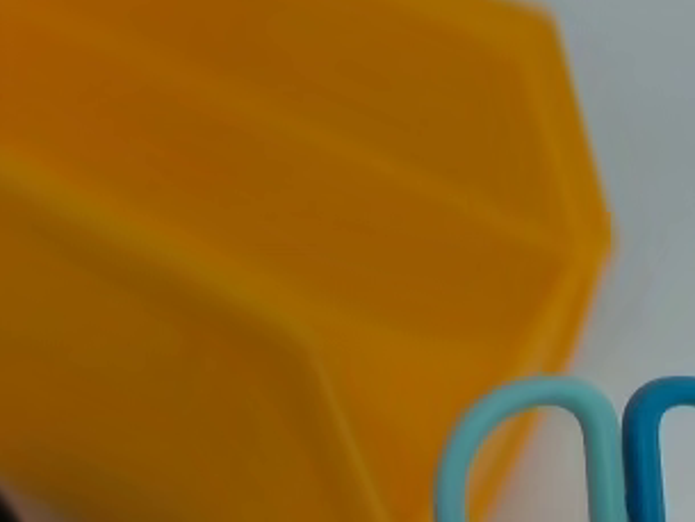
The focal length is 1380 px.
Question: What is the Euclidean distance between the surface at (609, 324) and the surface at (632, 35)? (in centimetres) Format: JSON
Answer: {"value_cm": 19.4}

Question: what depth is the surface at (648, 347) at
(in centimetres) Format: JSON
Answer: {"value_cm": 47.4}

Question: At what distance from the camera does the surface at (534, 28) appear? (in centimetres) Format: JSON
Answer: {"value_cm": 37.8}

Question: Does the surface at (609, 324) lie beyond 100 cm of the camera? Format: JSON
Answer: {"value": false}

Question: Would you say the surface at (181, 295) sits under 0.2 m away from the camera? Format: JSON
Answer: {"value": false}

